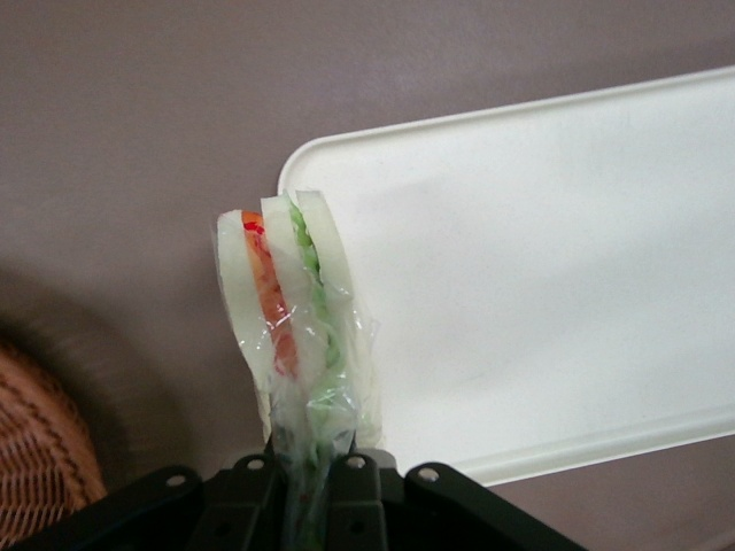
Where in the image can you see the plastic-wrapped sandwich? 295,316
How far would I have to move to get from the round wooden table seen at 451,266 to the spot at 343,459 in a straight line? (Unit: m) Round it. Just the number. not visible
